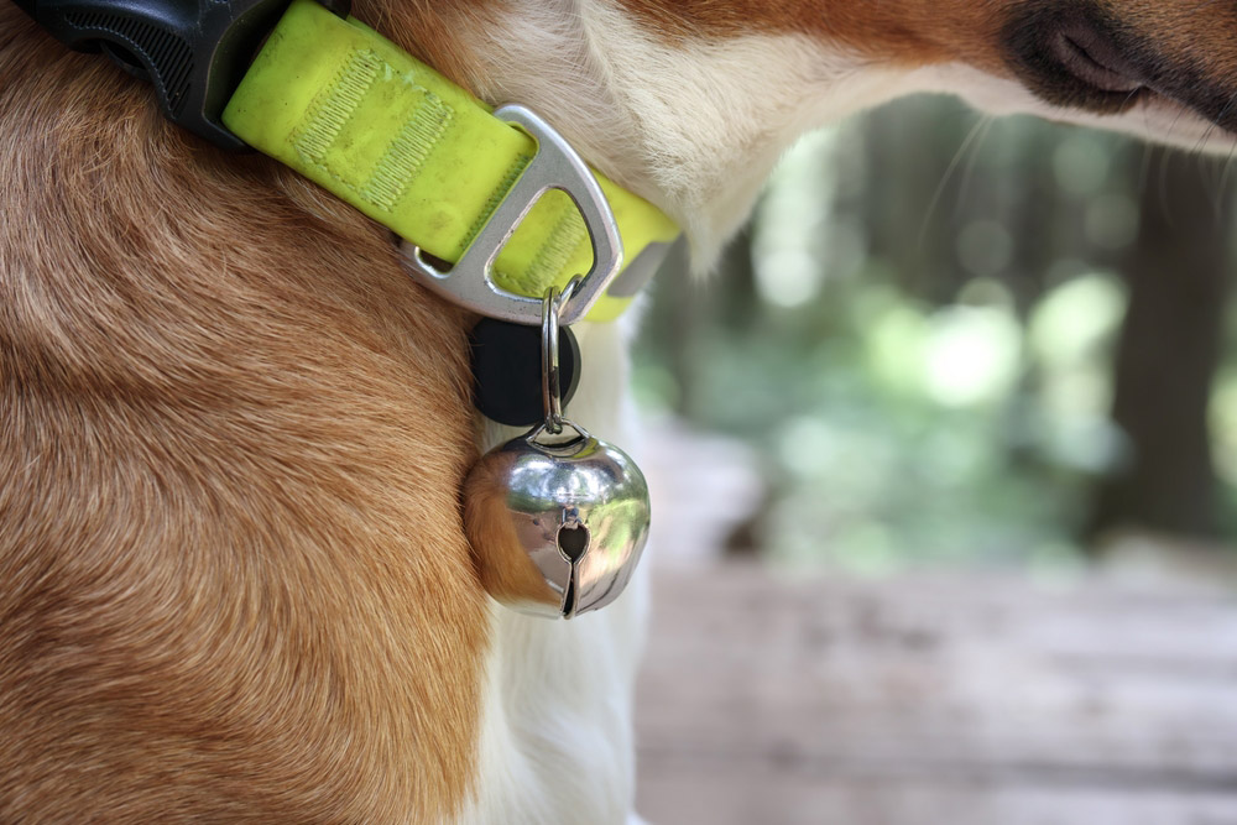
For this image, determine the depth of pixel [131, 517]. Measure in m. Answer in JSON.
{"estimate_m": 0.222}
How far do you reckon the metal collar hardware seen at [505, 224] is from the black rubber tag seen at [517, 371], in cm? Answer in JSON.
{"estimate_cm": 2.6}
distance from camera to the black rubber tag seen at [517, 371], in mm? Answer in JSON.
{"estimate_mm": 247}
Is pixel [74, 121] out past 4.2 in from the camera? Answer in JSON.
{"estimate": true}
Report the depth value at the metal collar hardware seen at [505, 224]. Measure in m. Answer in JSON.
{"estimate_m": 0.234}
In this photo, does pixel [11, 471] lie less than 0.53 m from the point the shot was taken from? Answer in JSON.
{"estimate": true}
